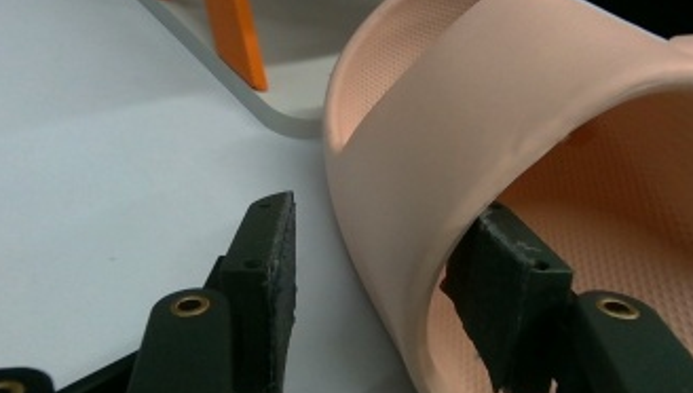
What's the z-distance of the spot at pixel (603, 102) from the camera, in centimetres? 7.9 cm.
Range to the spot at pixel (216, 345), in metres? 0.061 m.
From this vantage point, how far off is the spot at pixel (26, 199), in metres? 0.163 m.
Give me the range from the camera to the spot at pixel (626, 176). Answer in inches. 6.3 in.
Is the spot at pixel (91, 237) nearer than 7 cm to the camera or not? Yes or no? No.
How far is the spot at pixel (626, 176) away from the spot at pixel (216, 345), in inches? 6.1 in.
